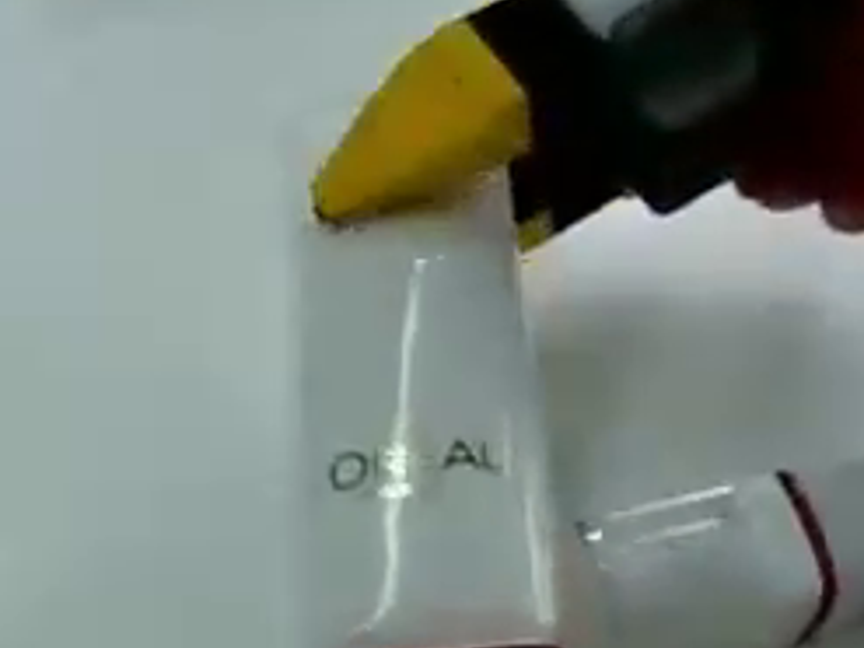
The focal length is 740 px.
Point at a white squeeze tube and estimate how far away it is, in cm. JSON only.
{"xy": [428, 583], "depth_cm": 11.0}
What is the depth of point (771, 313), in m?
0.194
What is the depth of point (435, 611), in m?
0.107
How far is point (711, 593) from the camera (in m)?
0.120
